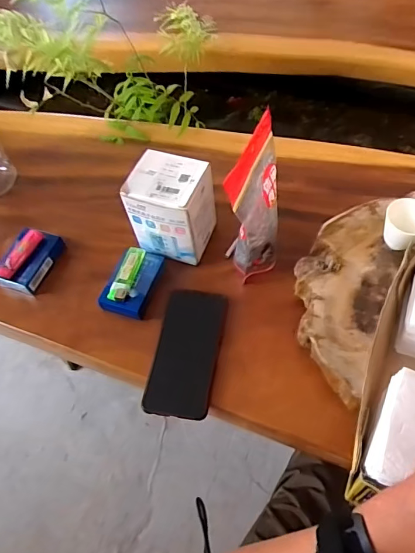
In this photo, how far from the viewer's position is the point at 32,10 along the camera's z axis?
63.6cm

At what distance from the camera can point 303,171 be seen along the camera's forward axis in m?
0.657

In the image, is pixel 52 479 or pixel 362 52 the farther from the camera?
pixel 52 479

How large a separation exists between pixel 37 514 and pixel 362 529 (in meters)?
1.102

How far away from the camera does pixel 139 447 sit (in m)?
1.169

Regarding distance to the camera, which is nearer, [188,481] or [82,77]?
[82,77]

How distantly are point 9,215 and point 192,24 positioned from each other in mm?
485

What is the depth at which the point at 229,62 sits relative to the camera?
87.6 centimetres

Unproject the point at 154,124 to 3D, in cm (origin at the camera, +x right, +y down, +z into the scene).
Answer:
(-8.6, -25.3, 74.6)

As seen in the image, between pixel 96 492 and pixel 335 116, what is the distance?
1099 millimetres

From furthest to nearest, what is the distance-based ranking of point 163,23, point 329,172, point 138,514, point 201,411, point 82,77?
point 138,514, point 163,23, point 82,77, point 329,172, point 201,411

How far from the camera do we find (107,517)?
1090 mm

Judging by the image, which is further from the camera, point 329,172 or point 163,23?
point 163,23

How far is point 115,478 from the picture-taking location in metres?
1.136

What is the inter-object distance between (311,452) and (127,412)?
84.7 centimetres

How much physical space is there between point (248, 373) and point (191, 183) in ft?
0.782

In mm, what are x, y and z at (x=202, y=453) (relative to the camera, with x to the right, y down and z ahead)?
(-12, 489, 1130)

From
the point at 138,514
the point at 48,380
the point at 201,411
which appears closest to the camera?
the point at 201,411

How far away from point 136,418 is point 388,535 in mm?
1040

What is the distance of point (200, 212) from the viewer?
0.546m

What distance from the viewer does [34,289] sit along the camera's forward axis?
0.589 metres

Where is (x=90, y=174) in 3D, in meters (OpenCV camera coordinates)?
(-0.197, -0.171, 0.757)

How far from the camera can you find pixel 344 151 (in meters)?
0.694
